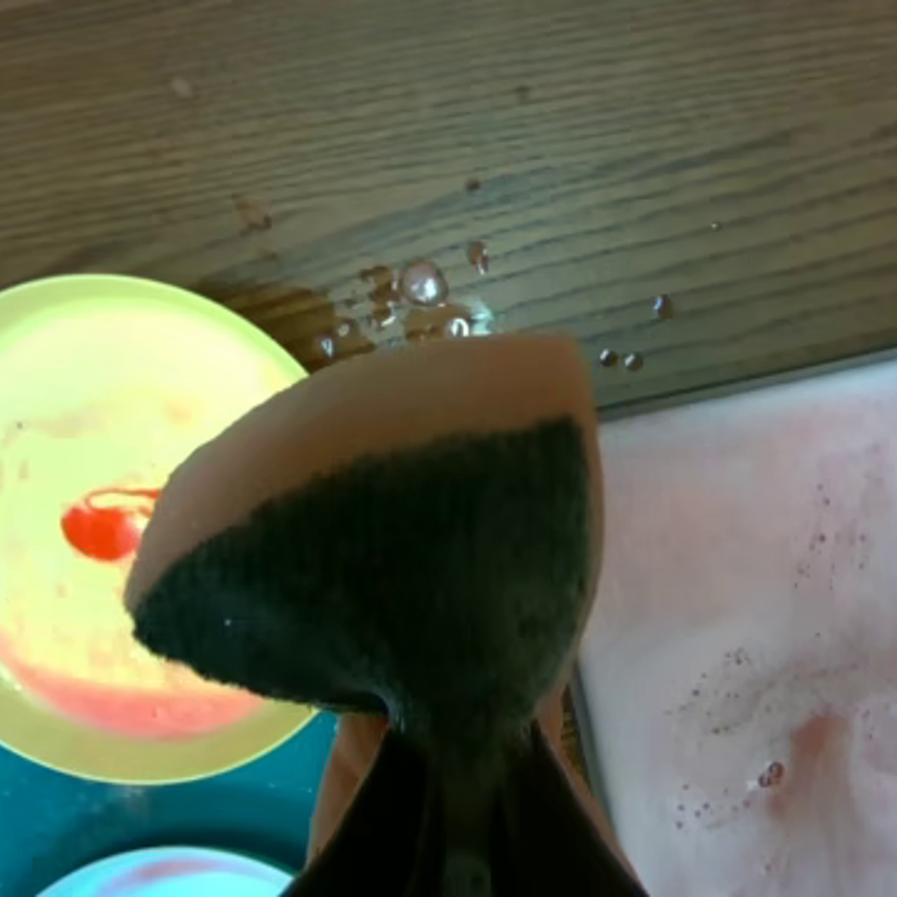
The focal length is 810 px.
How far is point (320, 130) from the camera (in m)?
0.308
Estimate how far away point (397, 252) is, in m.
0.309
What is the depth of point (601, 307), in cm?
30.7
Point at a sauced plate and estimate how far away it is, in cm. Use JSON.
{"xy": [23, 539], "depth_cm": 30.0}
